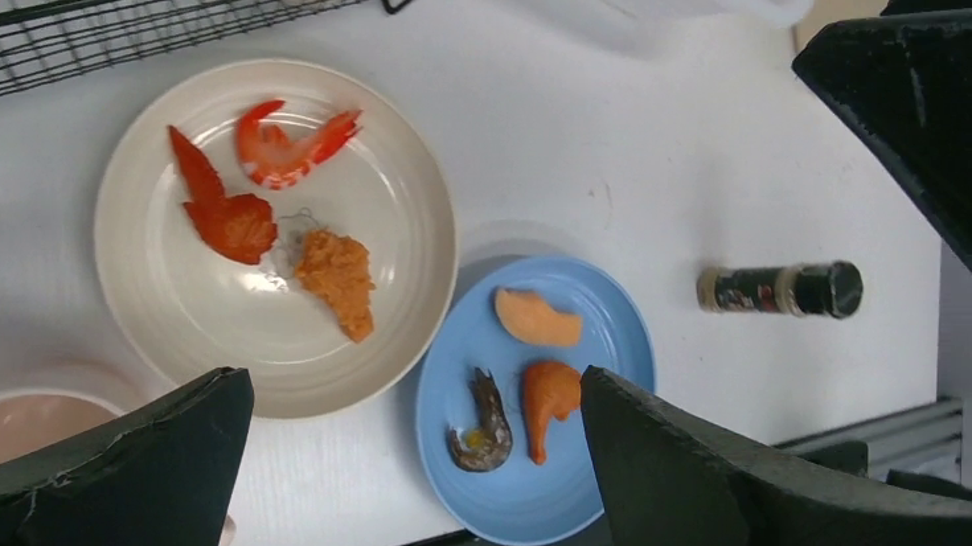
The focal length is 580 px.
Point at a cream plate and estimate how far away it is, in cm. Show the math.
Position in the image: (210, 311)
Edge pixels: (107, 173), (450, 300)
Apparent span = √((450 - 107)² + (300 - 173)²) = 366 px
True span ≈ 19.9 cm
Distance from the camera = focal length × true span / apparent span = 580 × 19.9 / 366 = 31.5 cm
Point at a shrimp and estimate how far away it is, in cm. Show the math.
Position in the image: (281, 159)
Edge pixels: (237, 139), (335, 152)
Apparent span = √((335 - 237)² + (152 - 139)²) = 99 px
True span ≈ 5.4 cm
Distance from the camera = focal length × true span / apparent span = 580 × 5.4 / 99 = 31.6 cm
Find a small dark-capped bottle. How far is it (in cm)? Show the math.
Position in the image: (802, 290)
Edge pixels: (780, 267), (780, 312)
Apparent span = 312 - 267 = 45 px
True span ≈ 3.3 cm
Distance from the camera = focal length × true span / apparent span = 580 × 3.3 / 45 = 42.5 cm
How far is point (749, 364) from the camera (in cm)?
51.6
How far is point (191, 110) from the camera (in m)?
0.302
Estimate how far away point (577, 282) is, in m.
0.416
